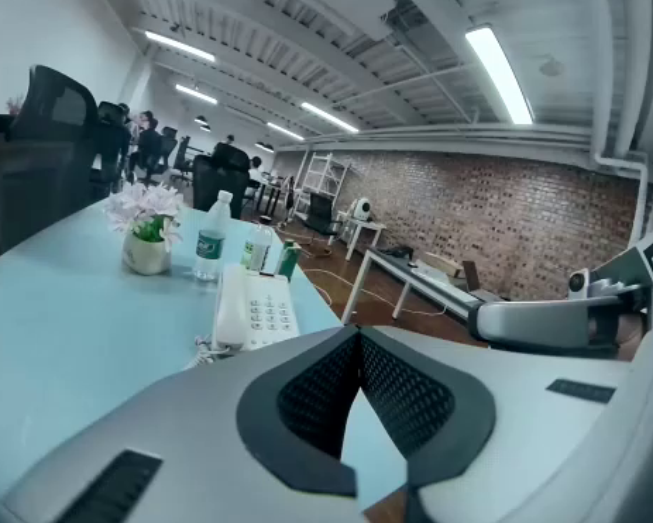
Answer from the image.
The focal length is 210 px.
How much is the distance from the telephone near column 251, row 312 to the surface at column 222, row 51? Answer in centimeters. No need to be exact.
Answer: 439 cm
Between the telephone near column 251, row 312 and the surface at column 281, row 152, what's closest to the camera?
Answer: The telephone near column 251, row 312
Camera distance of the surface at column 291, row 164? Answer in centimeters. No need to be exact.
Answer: 515 cm
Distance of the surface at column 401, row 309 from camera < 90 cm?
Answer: No
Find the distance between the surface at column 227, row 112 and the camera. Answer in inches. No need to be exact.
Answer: 168 in
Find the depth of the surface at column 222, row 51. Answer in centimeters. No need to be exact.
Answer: 242 cm
